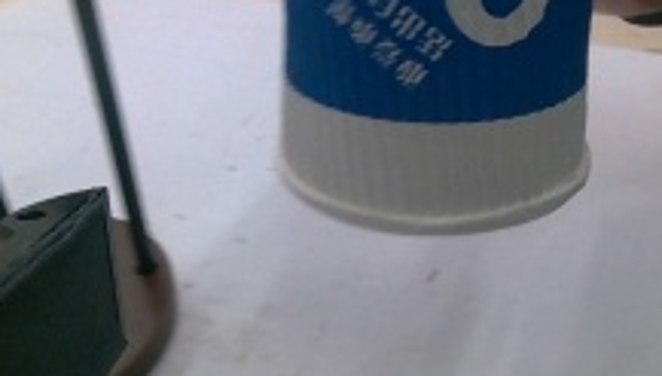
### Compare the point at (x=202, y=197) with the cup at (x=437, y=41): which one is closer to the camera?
The cup at (x=437, y=41).

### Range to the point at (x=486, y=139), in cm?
12.8 cm.

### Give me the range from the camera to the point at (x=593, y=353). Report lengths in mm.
221 mm.

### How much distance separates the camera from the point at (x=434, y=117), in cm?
12.7 cm.

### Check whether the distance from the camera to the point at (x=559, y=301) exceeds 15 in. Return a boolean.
False

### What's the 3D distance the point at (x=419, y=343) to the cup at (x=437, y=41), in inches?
5.2 in.

